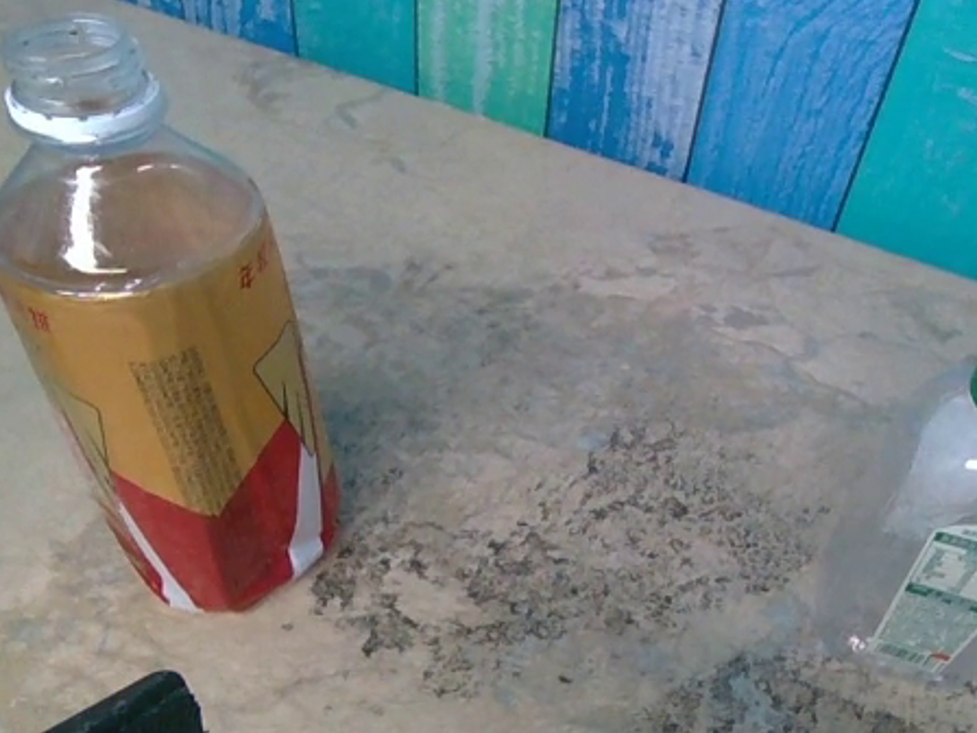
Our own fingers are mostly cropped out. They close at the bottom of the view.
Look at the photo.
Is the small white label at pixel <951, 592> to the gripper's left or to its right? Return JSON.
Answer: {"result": "right"}
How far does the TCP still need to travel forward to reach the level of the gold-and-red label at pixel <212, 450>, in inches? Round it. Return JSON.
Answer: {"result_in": 5}
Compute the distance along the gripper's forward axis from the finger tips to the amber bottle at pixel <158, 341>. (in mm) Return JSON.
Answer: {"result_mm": 120}
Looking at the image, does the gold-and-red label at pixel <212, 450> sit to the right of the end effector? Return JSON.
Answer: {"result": false}
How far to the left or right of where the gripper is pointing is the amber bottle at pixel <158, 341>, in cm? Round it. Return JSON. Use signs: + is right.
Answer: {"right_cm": -11}
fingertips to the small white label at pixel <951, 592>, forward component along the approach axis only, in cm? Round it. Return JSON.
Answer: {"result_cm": 14}
